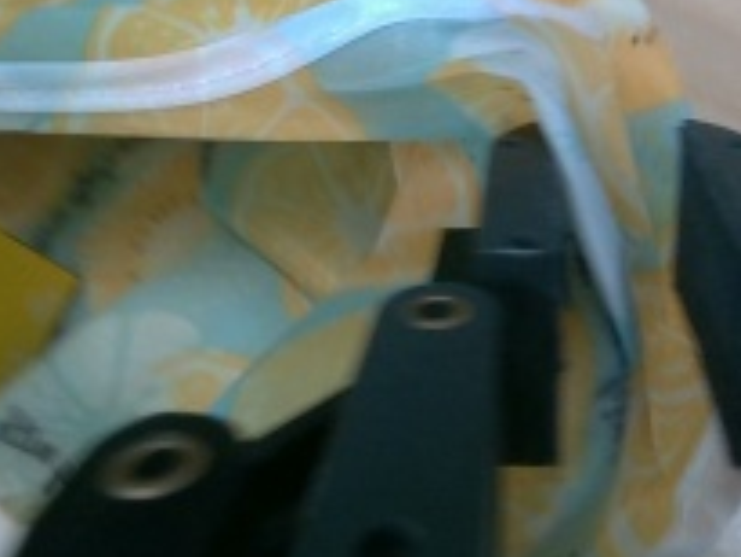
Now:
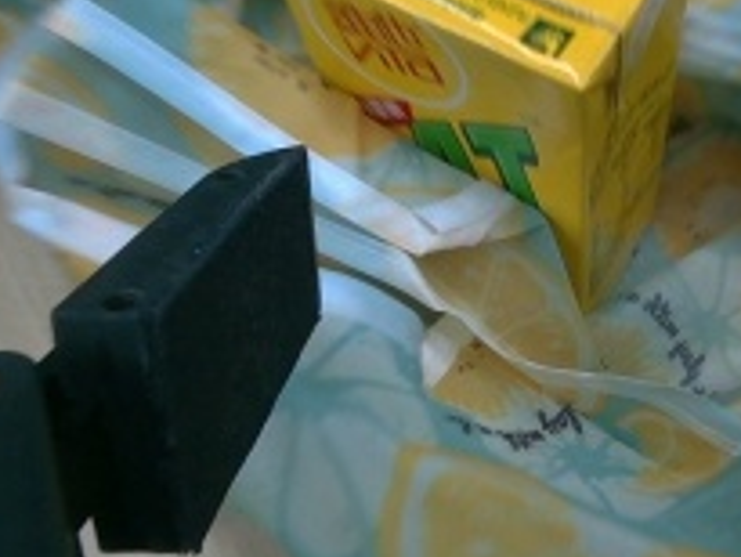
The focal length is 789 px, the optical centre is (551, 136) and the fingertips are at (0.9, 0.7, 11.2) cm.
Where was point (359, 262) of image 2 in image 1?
out of view
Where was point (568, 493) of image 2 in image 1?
out of view
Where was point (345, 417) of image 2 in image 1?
out of view
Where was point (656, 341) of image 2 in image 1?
[12, 475]
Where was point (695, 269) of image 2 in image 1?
[80, 350]
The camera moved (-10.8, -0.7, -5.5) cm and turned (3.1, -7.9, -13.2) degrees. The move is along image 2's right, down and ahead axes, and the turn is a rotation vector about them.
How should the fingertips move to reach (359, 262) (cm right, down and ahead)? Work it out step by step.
In image 1: out of view, so can't triangulate
Depth ≈ 16.0 cm
Right of the camera = (x - centre x) × depth / focal length = (359 - 551) × 16.0 / 789 = -3.9 cm
Down from the camera = (y - centre y) × depth / focal length = (262 - 136) × 16.0 / 789 = 2.6 cm
From the fingertips = (right, down, depth) - fingertips = (-3.9, 2.6, 16.0) - (0.9, 0.7, 11.2) = (-4.8, 1.9, 4.8) cm
Between the fingers? no
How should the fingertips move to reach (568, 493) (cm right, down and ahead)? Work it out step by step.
In image 1: out of view, so can't triangulate
Depth ≈ 15.1 cm
Right of the camera = (x - centre x) × depth / focal length = (568 - 551) × 15.1 / 789 = 0.3 cm
Down from the camera = (y - centre y) × depth / focal length = (493 - 136) × 15.1 / 789 = 6.8 cm
From the fingertips = (right, down, depth) - fingertips = (0.3, 6.8, 15.1) - (0.9, 0.7, 11.2) = (-0.6, 6.1, 3.9) cm
Between the fingers? no
